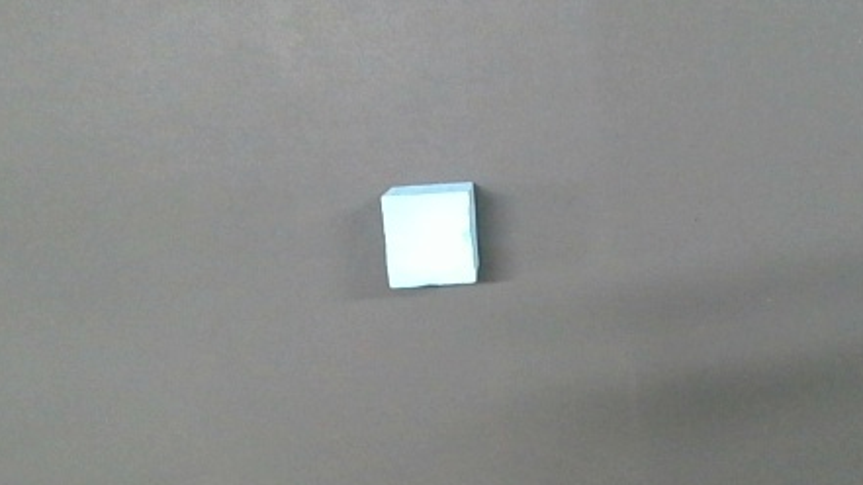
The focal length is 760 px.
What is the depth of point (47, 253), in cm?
56.2
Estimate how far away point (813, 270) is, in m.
0.571
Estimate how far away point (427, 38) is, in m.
0.524
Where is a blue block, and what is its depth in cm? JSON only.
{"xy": [431, 220], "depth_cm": 50.3}
